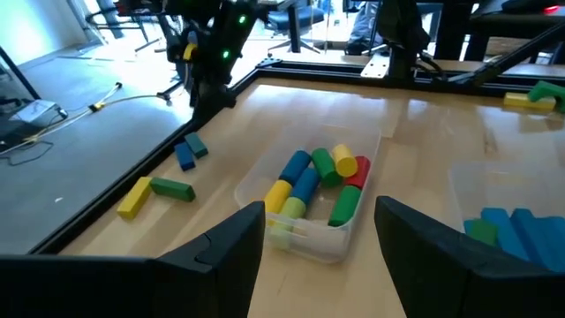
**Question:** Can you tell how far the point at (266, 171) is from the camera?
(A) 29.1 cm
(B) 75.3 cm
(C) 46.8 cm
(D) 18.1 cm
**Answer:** (C)

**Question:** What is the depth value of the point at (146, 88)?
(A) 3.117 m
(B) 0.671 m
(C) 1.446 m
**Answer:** (A)

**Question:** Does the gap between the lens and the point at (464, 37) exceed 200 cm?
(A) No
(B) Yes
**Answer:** (A)

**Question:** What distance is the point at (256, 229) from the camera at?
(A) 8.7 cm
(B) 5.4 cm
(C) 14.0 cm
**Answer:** (A)

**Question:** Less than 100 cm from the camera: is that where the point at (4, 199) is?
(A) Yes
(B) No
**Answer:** (B)

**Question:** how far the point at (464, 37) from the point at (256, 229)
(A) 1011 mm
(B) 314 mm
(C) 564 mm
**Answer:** (A)

